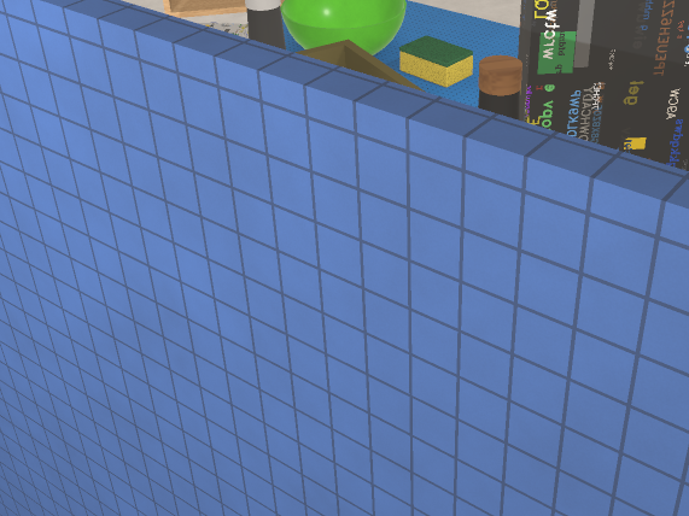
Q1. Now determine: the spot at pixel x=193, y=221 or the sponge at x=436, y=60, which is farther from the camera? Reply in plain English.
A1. That's the sponge at x=436, y=60.

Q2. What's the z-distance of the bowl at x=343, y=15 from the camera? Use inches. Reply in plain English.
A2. It's about 58.6 inches away.

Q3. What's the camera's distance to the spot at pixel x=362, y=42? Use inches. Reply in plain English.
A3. It's roughly 53.2 inches from the lens.

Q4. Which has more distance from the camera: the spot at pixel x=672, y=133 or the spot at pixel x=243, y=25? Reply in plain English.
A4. Looks like the spot at pixel x=243, y=25.

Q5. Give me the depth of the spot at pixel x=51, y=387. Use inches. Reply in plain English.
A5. Somewhere near 25.1 inches.

